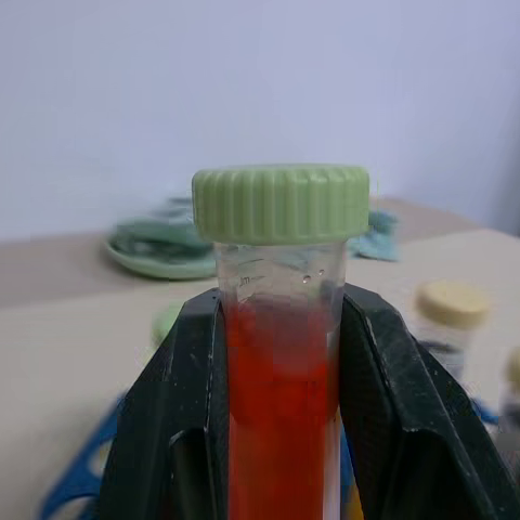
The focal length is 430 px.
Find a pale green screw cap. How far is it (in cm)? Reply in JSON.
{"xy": [271, 205], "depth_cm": 6.9}
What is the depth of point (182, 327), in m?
0.077
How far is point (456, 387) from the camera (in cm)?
6.4
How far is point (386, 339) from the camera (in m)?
0.071
